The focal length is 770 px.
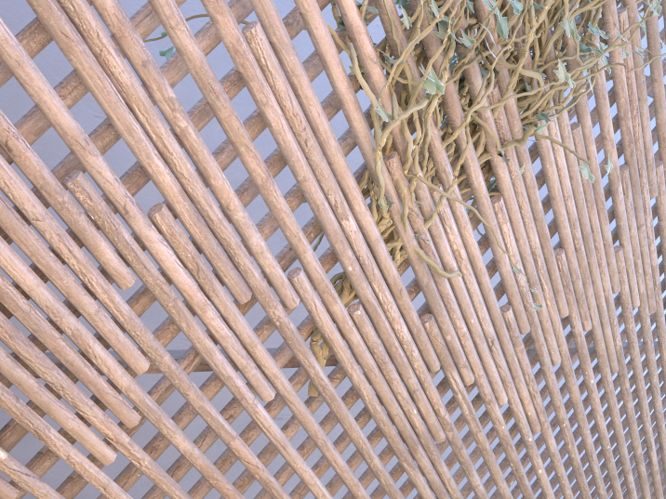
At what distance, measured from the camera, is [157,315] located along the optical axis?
9.84 ft

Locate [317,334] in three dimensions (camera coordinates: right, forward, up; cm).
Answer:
(-3, 170, -18)

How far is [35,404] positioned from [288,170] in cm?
201

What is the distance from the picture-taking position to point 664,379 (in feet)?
9.30

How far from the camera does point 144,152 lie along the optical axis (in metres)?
1.35

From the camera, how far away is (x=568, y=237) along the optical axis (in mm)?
2177

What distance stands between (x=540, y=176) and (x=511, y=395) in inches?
22.7

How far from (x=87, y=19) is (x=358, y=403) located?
260 centimetres

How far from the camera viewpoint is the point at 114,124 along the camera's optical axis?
1322mm

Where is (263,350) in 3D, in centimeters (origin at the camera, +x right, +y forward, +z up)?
(-14, 156, -20)

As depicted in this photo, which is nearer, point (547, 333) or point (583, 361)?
point (547, 333)

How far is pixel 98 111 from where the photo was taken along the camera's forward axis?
111 inches

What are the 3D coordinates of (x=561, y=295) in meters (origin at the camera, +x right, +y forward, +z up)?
(0.64, 2.22, -0.12)

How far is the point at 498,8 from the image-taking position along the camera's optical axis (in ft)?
5.84

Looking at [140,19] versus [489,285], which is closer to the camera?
[140,19]

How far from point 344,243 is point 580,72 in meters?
0.70

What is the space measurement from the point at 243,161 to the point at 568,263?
3.65 feet

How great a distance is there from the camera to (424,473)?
6.52 ft

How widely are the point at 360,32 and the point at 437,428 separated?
0.92 m

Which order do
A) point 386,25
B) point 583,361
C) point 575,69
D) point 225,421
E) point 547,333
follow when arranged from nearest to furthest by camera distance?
point 225,421
point 386,25
point 575,69
point 547,333
point 583,361

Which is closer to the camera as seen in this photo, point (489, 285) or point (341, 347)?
point (341, 347)

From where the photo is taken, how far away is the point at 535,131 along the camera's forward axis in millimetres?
1949

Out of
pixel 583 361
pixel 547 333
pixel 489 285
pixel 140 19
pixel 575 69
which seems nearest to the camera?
pixel 140 19
